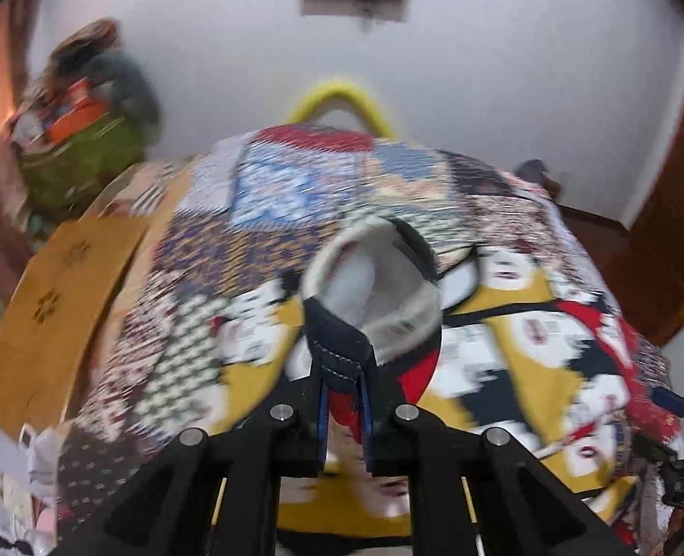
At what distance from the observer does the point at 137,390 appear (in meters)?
0.244

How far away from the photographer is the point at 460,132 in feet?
3.834

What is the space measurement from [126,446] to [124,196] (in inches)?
25.44

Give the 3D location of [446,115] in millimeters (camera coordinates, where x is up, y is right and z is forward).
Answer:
(723, 466, 1115)

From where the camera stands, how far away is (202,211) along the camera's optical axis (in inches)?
16.84

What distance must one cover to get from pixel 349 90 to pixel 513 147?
841 millimetres

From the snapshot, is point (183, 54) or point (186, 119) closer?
point (183, 54)

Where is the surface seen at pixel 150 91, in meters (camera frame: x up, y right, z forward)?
(0.821, -0.840, 0.897)

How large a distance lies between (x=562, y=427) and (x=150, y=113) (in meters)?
1.619

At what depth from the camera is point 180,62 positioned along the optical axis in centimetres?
88.4

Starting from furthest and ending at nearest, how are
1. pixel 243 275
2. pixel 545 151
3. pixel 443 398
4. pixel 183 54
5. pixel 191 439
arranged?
pixel 545 151 > pixel 183 54 > pixel 243 275 > pixel 443 398 > pixel 191 439

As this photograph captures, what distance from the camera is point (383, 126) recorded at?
1176mm

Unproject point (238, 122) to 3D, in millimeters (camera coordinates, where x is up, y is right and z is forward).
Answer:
(705, -468, 1149)

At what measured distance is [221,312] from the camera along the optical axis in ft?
1.103

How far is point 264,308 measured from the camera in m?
0.317

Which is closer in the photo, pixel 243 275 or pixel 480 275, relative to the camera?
pixel 480 275

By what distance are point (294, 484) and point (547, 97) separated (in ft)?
5.284

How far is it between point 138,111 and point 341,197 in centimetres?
123.4

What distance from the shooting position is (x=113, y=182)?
2.134ft

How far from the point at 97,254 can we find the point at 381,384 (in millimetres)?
596

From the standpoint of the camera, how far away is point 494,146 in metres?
1.200

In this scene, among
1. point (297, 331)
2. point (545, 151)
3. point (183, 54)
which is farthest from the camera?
point (545, 151)

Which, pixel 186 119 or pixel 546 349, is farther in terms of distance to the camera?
pixel 186 119
